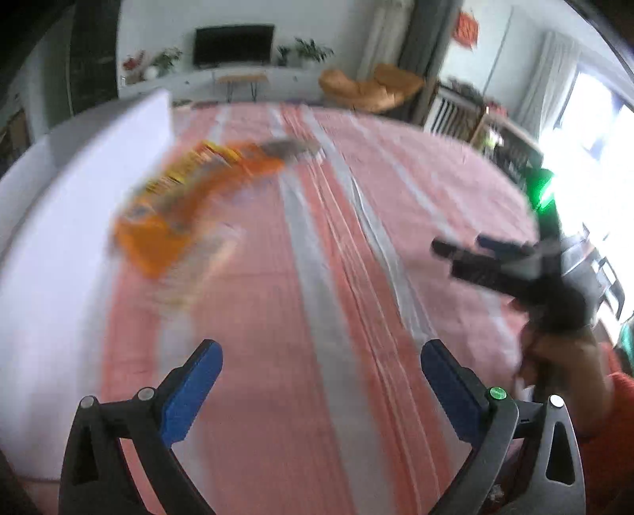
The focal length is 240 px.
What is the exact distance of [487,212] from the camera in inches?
14.19

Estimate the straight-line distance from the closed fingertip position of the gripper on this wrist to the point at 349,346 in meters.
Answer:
0.05

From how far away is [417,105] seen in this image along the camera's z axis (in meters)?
1.90

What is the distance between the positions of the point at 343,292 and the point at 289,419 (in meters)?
0.11

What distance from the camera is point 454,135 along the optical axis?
1.67 m

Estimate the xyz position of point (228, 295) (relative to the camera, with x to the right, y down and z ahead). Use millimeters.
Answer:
(-71, 17, 179)

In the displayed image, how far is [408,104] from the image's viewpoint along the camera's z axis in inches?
76.81

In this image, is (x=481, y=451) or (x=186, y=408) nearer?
(x=481, y=451)

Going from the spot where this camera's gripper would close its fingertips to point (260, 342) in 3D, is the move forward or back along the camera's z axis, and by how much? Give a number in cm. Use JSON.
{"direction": "forward", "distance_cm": 3.1}

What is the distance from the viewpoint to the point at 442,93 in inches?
63.59

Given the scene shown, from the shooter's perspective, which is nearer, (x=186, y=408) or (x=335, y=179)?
(x=186, y=408)

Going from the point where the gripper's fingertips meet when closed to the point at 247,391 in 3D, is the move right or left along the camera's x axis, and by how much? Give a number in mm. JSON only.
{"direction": "left", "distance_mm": 47}

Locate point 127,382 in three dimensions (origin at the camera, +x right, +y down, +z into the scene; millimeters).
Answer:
(-135, 77, 118)

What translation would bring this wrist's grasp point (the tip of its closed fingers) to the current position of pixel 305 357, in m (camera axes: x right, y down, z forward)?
(-0.010, 0.023, 0.031)

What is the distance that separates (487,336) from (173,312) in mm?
285

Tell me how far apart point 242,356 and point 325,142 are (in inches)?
14.56

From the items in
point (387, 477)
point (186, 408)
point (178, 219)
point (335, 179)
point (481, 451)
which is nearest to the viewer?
point (481, 451)

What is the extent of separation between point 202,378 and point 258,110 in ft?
1.82

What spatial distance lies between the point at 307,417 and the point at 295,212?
0.19 metres

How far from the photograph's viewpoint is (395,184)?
1.090ft

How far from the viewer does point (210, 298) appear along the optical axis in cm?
17.4

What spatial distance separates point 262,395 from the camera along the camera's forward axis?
0.458 feet

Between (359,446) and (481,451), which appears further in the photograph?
(359,446)

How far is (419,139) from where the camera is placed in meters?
0.53

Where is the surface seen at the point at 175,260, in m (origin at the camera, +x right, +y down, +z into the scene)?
(-0.128, -0.011, 0.188)

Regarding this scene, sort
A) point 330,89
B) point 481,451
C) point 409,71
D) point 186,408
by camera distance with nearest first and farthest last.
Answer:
point 481,451 → point 186,408 → point 330,89 → point 409,71

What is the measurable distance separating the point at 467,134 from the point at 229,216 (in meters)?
2.16
